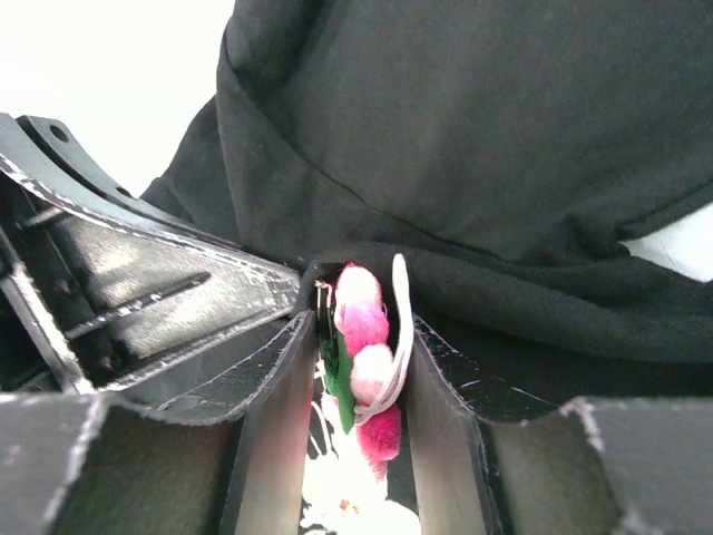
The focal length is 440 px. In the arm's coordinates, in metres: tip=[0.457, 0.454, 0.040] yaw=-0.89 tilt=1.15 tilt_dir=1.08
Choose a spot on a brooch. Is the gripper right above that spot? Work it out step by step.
Brooch: at (362, 357)
Going straight down, the gripper lands at: (358, 319)
Offset right in the picture ≈ 0.012 m
Offset up in the picture ≈ -0.011 m
Picture right, in the arm's axes = (cos(yaw), sin(yaw)) = (cos(-0.89), sin(-0.89)) = (0.629, -0.777)
Picture up, in the arm's axes = (-sin(yaw), cos(yaw)) = (0.777, 0.629)
Move = offset right × picture right + offset up × picture up = 0.012 × (0.629, -0.777) + (-0.011) × (0.777, 0.629) = (-0.001, -0.016) m
Target = tip + move = (0.457, 0.454) + (-0.001, -0.016) = (0.456, 0.438) m
Distance to move = √((-0.001)² + (-0.016)²) = 0.016 m
Lined up (within 0.02 m)? 0.016 < 0.02, so yes
